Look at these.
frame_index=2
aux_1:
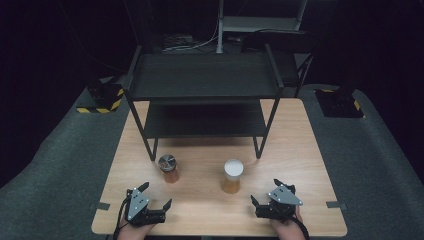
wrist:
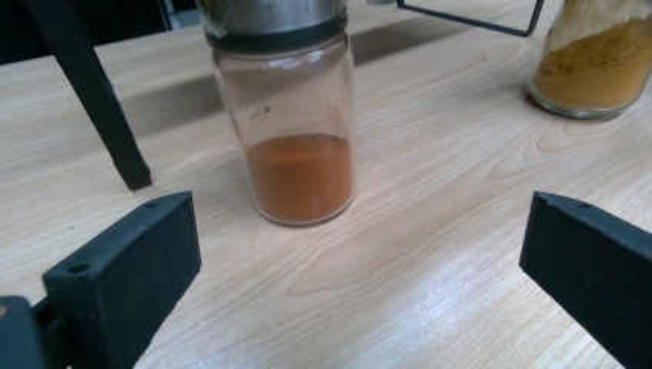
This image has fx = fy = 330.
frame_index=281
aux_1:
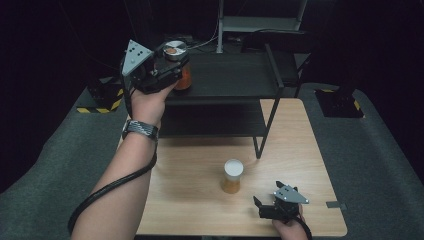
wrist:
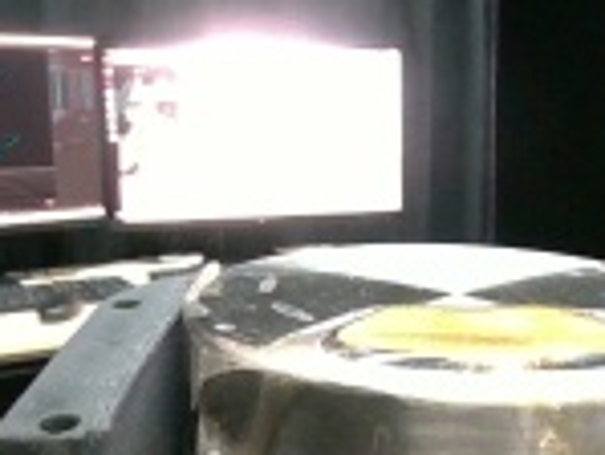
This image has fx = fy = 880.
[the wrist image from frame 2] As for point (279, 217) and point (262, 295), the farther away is point (279, 217).
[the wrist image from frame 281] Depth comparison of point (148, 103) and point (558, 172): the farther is point (148, 103).
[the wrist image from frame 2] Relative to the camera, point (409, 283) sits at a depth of 13.3 centimetres.
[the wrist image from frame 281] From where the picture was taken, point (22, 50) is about 180.4 centimetres away.
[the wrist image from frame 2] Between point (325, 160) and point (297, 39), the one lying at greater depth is point (325, 160).
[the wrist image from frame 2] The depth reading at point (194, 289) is 13.5 centimetres.
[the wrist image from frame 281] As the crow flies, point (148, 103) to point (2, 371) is 64.8 centimetres.
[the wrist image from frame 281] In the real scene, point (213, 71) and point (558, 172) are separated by 83.4 centimetres, point to point.
